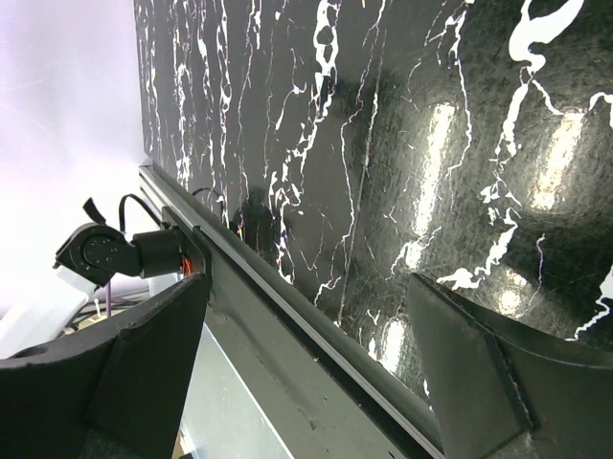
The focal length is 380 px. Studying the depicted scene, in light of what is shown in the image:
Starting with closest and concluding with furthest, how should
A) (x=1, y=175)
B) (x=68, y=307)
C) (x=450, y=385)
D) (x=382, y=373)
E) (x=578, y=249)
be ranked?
(x=450, y=385)
(x=578, y=249)
(x=382, y=373)
(x=68, y=307)
(x=1, y=175)

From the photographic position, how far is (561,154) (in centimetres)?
13.0

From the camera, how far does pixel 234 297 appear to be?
1.332ft

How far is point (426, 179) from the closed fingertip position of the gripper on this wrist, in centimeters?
7.9

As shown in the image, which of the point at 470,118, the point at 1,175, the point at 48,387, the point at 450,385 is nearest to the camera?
the point at 48,387

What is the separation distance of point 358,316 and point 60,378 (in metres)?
0.19

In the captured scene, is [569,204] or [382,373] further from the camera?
[382,373]

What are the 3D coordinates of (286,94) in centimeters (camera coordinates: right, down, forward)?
(-1.7, -10.1, 27.0)

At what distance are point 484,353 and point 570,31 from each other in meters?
0.11

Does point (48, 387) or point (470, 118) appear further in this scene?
point (470, 118)

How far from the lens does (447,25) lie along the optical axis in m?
0.16

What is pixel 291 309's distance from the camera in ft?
1.06

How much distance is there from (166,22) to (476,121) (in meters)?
0.47

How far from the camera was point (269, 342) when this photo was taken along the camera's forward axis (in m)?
0.35

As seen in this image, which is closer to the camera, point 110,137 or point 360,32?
point 360,32

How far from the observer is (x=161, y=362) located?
0.10m

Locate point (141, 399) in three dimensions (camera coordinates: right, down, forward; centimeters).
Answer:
(-4.2, 4.1, 9.3)

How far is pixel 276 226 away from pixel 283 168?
0.05 meters

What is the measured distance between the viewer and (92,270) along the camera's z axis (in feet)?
1.45

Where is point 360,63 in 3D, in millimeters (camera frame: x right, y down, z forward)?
(27, -93, 204)

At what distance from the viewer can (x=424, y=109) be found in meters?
0.17

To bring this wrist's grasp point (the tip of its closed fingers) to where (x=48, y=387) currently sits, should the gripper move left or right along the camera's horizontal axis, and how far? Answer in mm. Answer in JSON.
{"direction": "left", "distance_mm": 41}

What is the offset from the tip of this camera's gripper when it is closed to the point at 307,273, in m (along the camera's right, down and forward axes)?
(0.000, 0.010, 0.132)

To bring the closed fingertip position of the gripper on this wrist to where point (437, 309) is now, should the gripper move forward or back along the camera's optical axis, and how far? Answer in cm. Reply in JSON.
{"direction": "back", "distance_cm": 3.1}

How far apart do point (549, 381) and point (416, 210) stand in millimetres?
130

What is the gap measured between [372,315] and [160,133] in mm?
486

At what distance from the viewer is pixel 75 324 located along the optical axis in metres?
0.78
